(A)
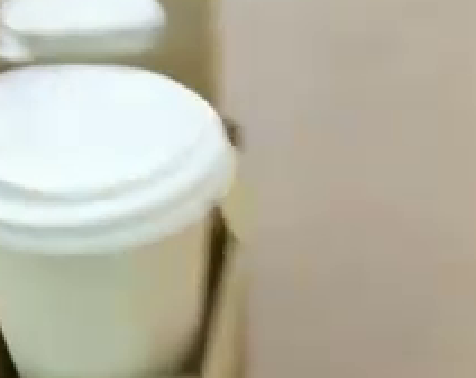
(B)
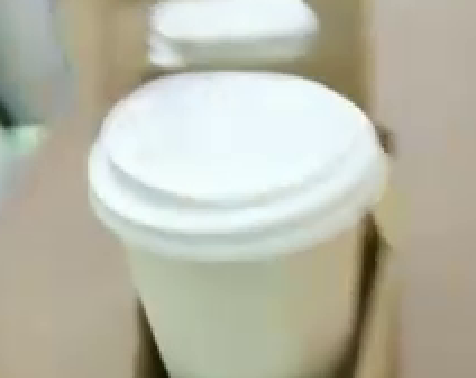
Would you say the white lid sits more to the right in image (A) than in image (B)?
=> no
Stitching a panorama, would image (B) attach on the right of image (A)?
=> no
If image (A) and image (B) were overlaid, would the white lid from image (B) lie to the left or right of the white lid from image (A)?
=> right
